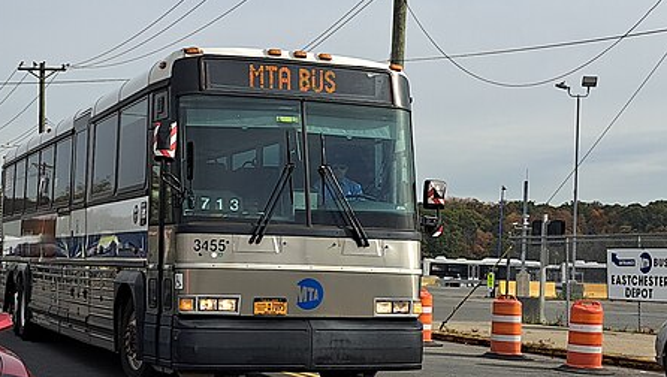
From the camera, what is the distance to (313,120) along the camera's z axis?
11.8 m

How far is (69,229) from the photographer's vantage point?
16455mm

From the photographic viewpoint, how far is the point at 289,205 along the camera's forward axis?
11443 mm

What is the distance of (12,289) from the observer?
21.4m

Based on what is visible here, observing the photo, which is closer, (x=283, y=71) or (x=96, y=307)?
(x=283, y=71)

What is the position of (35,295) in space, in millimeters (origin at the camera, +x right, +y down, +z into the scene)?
(-4952, 1770, 19012)

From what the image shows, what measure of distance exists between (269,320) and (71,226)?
6024 millimetres

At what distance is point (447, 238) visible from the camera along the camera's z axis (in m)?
72.8

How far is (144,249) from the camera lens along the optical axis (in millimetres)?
12097

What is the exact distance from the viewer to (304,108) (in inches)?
464

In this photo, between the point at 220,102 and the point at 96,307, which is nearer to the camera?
the point at 220,102

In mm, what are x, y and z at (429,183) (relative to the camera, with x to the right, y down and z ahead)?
(1019, -54, 12331)

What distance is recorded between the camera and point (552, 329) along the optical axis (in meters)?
27.1

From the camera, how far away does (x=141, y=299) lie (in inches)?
475

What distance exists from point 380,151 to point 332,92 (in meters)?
0.78

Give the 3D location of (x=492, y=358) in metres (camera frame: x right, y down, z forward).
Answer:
(2.69, 2.87, 19.57)

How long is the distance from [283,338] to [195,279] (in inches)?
40.9

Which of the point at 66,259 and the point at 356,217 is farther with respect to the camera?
the point at 66,259

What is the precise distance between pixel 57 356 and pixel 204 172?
22.0 feet

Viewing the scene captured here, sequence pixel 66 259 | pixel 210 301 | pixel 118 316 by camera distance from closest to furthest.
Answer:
pixel 210 301 → pixel 118 316 → pixel 66 259

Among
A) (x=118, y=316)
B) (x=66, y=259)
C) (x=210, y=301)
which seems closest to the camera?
(x=210, y=301)

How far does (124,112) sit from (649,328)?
62.0 feet

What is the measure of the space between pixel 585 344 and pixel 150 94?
8.50 meters
